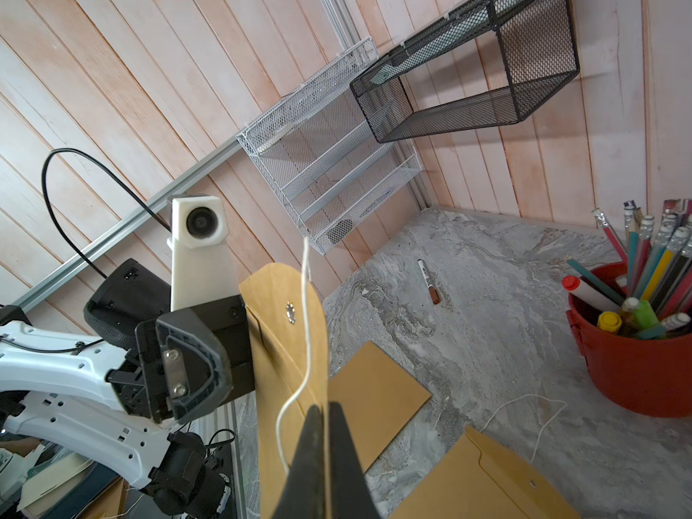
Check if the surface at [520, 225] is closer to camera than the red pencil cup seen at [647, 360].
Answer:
no
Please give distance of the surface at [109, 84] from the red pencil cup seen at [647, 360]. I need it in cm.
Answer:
Straight line: 88.3 cm.
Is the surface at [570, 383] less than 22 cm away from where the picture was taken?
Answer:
no
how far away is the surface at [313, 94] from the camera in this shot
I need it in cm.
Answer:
I'd estimate 60.8 cm.
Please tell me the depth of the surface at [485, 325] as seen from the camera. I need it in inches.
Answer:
Close to 19.4 in.
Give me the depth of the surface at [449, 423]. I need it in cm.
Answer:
It's about 41.1 cm away.
